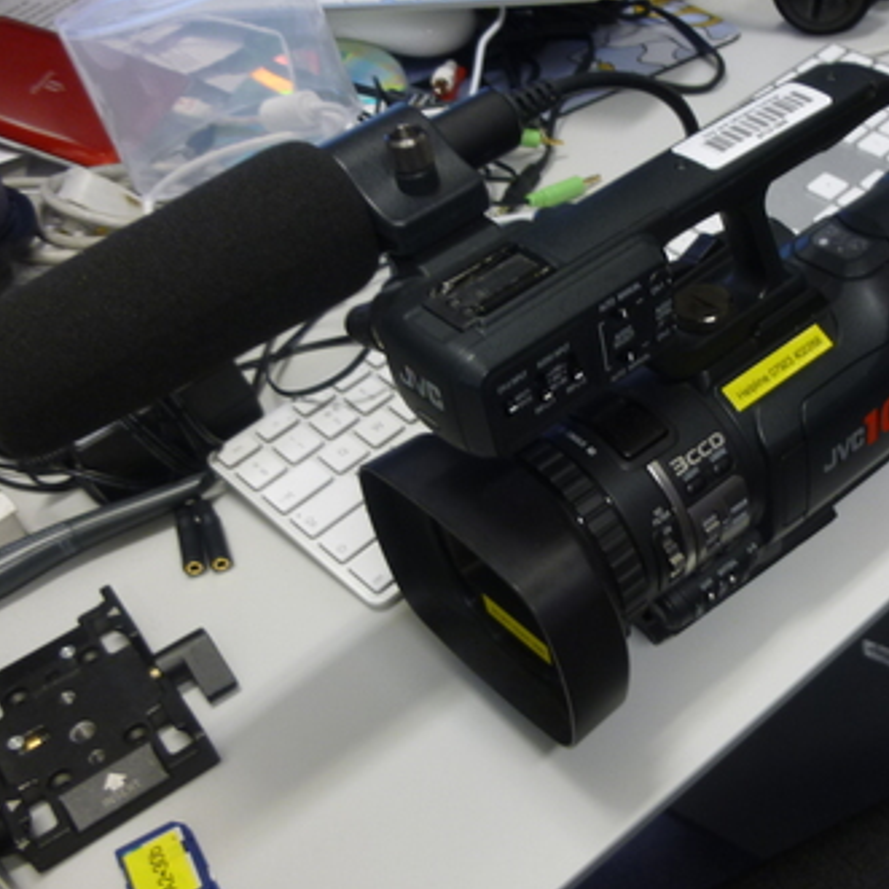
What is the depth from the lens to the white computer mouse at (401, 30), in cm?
80.5
